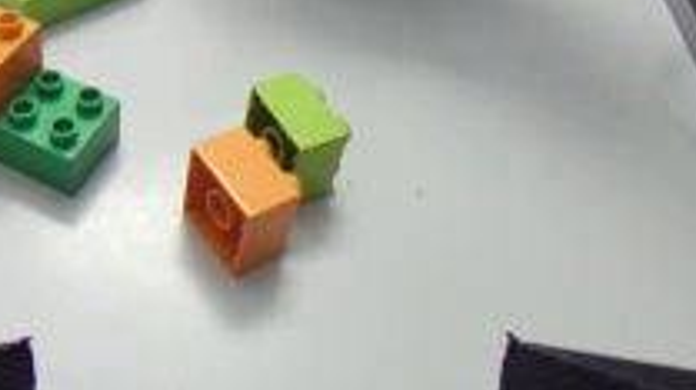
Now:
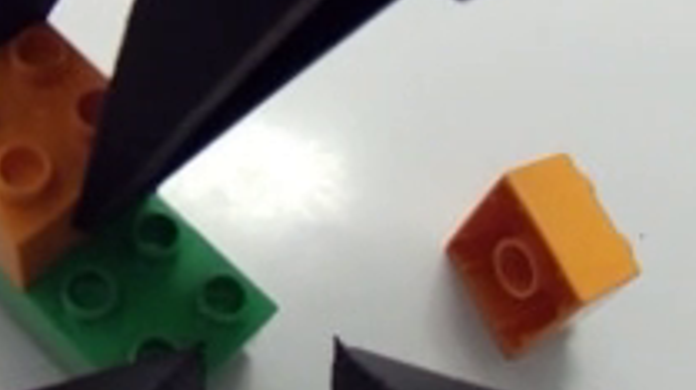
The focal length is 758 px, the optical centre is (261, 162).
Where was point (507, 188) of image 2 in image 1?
[195, 153]
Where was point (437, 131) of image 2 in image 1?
[178, 133]
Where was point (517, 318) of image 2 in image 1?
[228, 243]
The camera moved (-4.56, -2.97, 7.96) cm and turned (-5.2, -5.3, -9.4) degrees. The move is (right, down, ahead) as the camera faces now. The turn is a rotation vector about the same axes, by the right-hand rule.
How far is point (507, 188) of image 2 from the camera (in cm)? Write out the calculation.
Match in image 1: (195, 153)
Lens distortion: too large to triangulate
Depth by eye ≈ 14.6 cm
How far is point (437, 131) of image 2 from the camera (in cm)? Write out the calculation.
Match in image 1: (178, 133)
Lens distortion: small
Corrected for the turn = (178, 133) rotated by (5.2, 5.3, 9.4) degrees = (259, 57)
Disparity in x = 259 - 437 = -178 px
Pixels from centre = 259 - 261 = -2 px
Depth = (focal length · move right - pixels from centre · move ahead) / disparity = (758 · (-4.56) - (-2) · 7.96) / (-178) = (-3456.48 - (-15.92)) / (-178) = -3440.56 / (-178) = 19.3 cm
